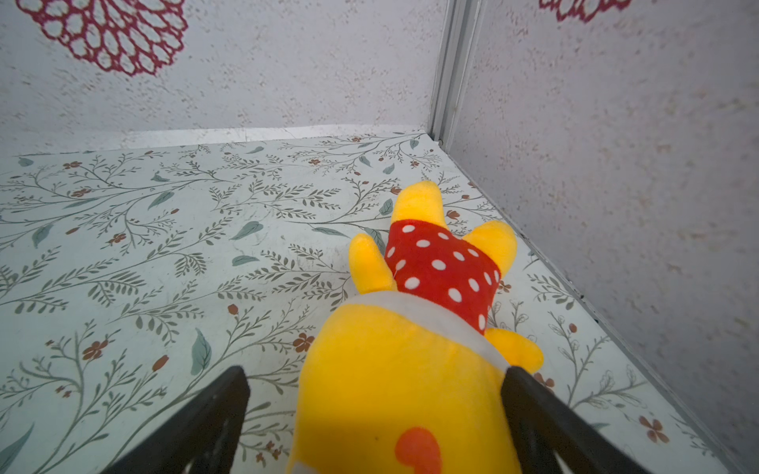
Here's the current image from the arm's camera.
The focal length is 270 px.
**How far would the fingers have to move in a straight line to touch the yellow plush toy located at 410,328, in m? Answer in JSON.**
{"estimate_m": 0.024}

